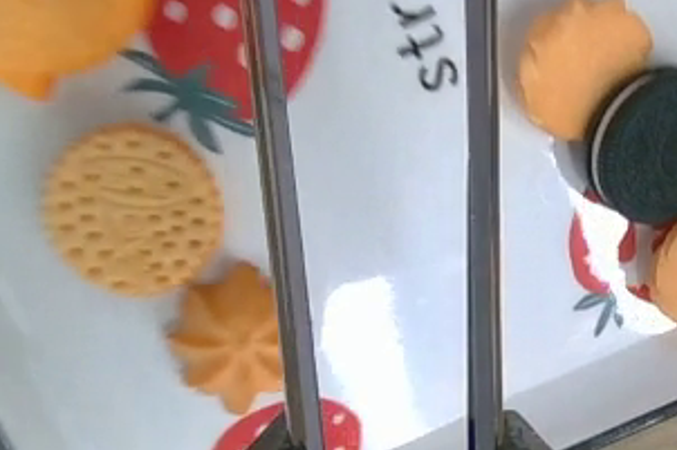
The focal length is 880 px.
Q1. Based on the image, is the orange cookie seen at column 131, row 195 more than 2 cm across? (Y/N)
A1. Y

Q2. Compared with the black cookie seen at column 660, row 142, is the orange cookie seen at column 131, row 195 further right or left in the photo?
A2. left

